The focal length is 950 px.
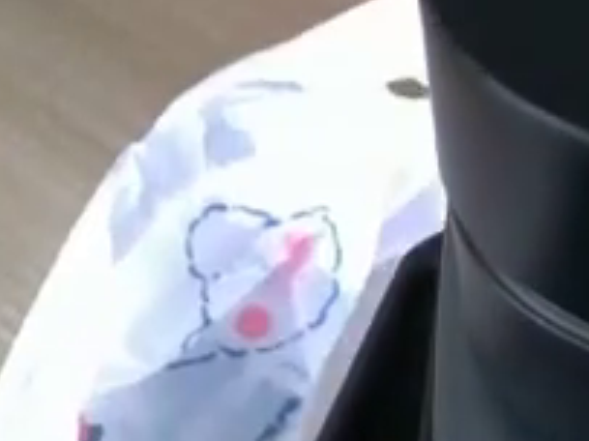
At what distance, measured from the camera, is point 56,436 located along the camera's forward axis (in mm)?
310

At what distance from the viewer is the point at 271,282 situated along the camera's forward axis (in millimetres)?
388

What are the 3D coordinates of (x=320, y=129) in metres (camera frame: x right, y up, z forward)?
(0.012, 0.034, 0.366)

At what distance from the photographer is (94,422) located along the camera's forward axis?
12.90 inches

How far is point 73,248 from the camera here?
36.5cm

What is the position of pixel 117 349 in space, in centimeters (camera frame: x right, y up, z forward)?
(-5.8, -4.5, 34.8)

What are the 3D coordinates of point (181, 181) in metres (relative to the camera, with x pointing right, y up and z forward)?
(-0.038, 0.013, 0.367)

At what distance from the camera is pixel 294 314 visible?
0.394 meters

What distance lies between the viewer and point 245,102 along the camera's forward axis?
36.9cm

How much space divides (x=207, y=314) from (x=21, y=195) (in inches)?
4.35

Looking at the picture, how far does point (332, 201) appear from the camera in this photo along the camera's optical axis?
0.381 meters

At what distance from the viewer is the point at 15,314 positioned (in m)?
0.413

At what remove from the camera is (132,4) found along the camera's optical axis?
48.9cm
